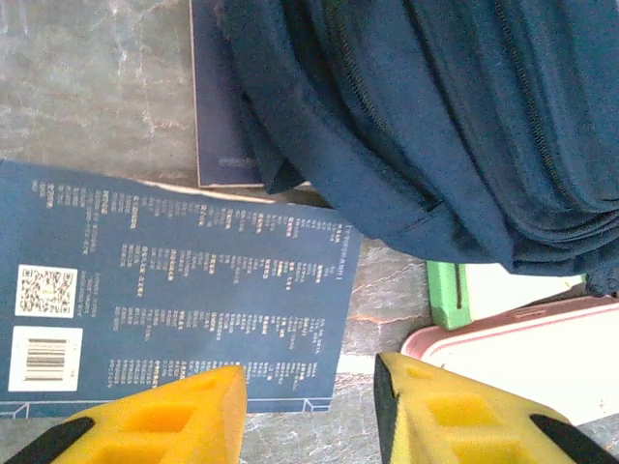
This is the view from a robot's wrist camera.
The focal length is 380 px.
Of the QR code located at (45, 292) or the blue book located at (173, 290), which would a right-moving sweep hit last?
the blue book
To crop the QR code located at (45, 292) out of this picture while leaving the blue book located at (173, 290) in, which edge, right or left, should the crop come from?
left
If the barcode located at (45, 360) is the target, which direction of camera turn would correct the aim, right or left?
left
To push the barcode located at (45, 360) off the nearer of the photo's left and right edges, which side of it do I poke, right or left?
right
